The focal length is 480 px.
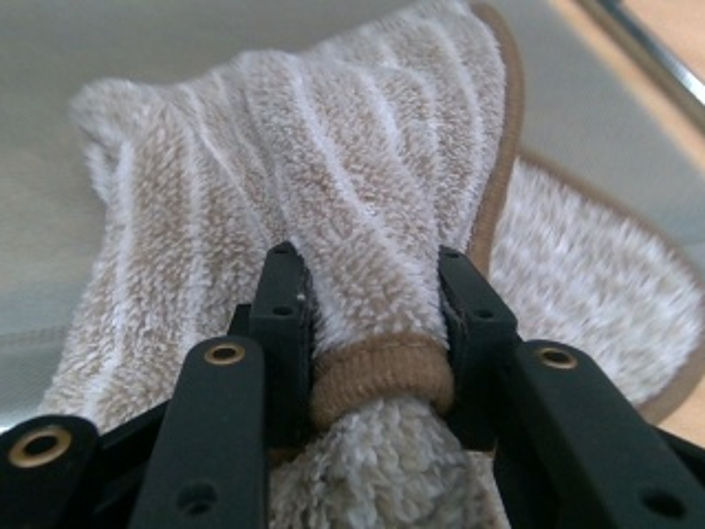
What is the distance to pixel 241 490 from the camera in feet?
0.159

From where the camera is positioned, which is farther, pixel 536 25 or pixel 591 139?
pixel 536 25

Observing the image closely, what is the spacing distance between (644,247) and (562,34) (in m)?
0.145

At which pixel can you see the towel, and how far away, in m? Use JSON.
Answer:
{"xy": [353, 166], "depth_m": 0.117}

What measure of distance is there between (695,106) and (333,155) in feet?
0.637

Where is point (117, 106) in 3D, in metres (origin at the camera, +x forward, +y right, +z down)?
(0.152, -0.077, -0.052)

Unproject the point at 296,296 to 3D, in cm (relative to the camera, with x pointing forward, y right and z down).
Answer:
(8.4, -1.0, 0.6)

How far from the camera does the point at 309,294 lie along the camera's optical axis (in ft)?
0.299

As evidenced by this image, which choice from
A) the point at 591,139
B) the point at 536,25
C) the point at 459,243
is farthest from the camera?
the point at 536,25

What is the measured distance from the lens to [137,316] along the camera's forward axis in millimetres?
99

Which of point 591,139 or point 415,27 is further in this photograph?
point 591,139

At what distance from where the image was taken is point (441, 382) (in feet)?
0.253

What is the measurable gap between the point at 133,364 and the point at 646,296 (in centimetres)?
13.2

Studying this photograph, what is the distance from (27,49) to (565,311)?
20.9 centimetres

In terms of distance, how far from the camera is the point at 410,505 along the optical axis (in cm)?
6.7

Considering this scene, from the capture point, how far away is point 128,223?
0.120 meters

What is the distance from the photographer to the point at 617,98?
0.715 feet

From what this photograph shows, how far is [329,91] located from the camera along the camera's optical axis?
0.147 m
